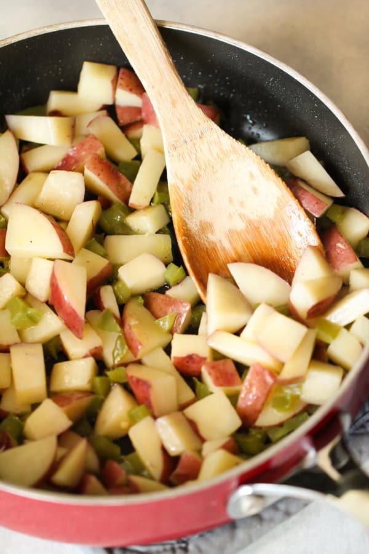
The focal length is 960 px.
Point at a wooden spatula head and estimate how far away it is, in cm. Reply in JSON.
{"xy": [231, 208], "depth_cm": 42.6}
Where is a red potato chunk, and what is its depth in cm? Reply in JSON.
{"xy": [254, 393], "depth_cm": 38.2}
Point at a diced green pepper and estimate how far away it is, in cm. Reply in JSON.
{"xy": [286, 427], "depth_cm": 38.1}
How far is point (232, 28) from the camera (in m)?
0.54
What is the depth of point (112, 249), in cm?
44.1
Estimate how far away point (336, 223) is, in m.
0.44
